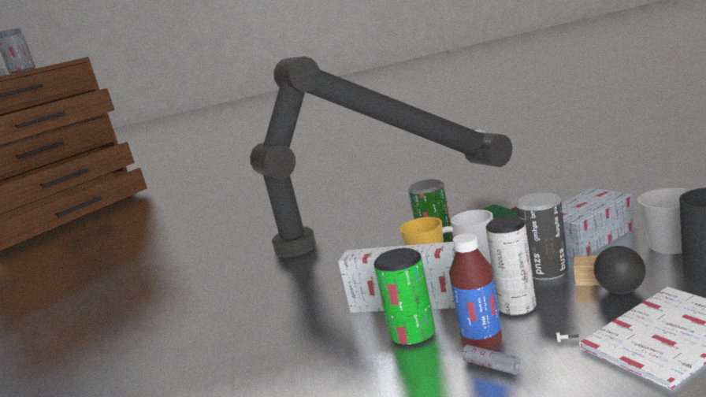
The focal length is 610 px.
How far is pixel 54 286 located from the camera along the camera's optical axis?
137.3cm

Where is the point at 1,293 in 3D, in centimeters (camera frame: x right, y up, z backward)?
(-81.3, -22.0, -140.4)

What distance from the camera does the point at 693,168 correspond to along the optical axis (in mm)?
1227

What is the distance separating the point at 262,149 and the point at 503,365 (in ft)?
2.15

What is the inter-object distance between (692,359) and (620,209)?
36.8 cm

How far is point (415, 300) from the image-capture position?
0.81 metres

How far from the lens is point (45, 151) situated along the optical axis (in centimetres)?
189.8

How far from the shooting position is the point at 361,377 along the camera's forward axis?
0.79 meters

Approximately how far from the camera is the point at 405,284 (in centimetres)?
80.4

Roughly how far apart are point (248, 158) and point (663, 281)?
5.328 feet

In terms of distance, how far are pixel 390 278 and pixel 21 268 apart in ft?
3.83

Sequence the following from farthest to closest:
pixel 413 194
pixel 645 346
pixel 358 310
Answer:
pixel 413 194 > pixel 358 310 > pixel 645 346

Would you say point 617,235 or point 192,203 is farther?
point 192,203

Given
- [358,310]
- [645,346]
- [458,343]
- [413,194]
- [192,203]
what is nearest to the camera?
[645,346]

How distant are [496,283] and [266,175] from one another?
532 mm

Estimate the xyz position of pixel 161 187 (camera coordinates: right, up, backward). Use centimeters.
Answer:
(-66.0, 3.9, -209.3)

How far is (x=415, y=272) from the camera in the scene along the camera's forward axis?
0.81 meters

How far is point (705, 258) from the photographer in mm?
813

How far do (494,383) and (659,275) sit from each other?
0.33 m

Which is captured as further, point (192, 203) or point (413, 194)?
point (192, 203)

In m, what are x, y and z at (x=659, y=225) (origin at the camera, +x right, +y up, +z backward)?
(0.460, -0.041, -0.908)

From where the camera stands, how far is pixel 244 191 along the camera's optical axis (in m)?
1.80
